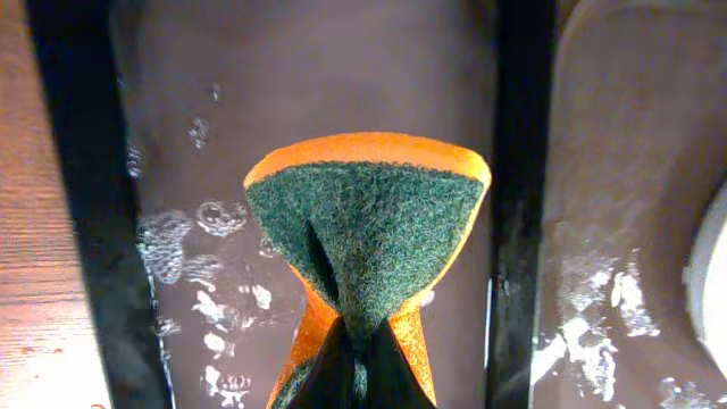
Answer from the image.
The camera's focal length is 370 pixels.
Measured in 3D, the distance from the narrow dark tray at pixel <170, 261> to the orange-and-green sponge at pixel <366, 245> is 144 mm.
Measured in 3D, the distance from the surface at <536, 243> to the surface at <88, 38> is 213 mm.
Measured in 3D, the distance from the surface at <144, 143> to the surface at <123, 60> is 38 mm.
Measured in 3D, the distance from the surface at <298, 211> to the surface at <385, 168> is 23 mm.
